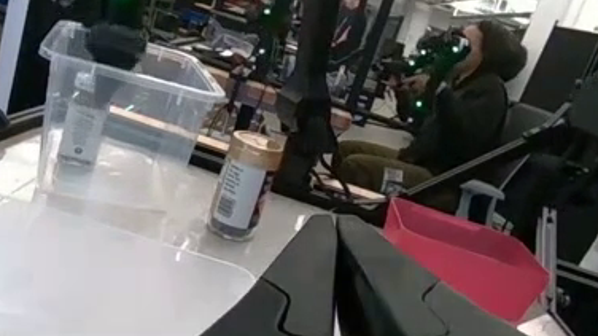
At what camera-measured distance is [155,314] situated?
1.337 feet

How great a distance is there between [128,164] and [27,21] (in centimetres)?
252.5

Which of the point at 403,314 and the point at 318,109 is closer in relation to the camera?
the point at 403,314

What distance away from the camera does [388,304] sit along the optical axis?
2.69 inches

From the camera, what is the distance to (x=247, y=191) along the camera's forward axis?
22.31 inches

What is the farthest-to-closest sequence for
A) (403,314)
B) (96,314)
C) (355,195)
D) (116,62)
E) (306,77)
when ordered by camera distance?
(355,195) → (306,77) → (116,62) → (96,314) → (403,314)

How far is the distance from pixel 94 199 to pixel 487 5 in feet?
14.36

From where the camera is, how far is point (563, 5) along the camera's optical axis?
4.03m

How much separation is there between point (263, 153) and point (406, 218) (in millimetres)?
252

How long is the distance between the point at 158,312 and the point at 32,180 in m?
0.25

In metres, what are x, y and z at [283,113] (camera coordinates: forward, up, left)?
(0.755, 0.080, 0.023)

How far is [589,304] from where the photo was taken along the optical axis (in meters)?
0.80

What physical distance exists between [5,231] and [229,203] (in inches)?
8.65

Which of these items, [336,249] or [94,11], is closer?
[336,249]

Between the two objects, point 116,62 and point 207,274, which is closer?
point 207,274

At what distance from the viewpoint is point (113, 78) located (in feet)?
1.63

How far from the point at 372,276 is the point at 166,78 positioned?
2.297 ft

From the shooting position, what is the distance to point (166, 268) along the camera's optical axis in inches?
18.76

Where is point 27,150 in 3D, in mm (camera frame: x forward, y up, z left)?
(621, 22, 332)

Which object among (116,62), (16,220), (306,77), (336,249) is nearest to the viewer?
(336,249)

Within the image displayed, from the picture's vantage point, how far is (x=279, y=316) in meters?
0.06

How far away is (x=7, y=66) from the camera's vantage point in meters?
2.69

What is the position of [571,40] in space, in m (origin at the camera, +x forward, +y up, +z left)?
(3.444, 0.857, -1.833)
